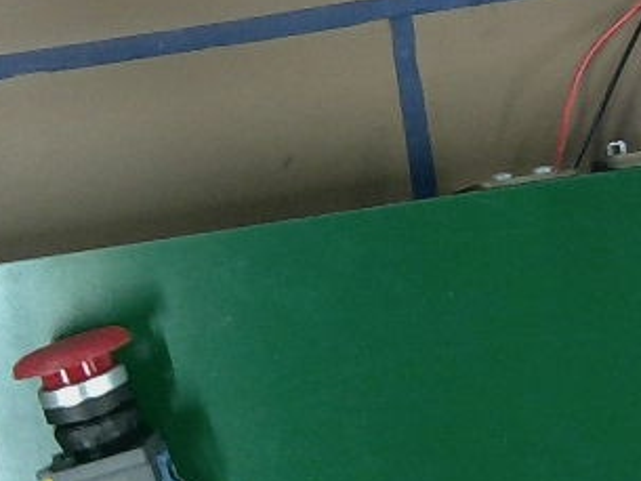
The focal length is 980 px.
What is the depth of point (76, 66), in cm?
40.6
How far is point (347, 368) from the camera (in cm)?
34.4
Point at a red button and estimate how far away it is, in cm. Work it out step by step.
Location: (72, 360)
Endpoints: (16, 377), (127, 343)
Span in pixels = √((127 - 16)² + (377 - 343)²) = 116 px
Physical span ≈ 3.8 cm
Distance = focal length · physical span / span in pixels = 980 · 3.8 / 116 = 32.1 cm
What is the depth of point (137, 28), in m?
0.406
